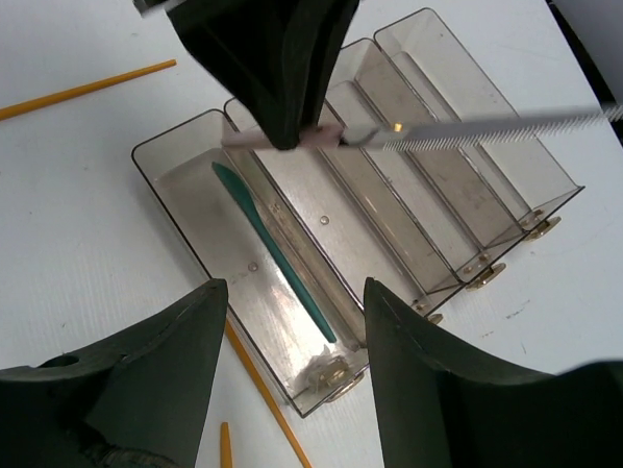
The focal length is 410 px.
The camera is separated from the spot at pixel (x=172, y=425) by 3.7 in.
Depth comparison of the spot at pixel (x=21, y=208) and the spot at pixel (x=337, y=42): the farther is the spot at pixel (x=21, y=208).
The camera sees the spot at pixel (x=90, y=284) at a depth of 12.6 in.
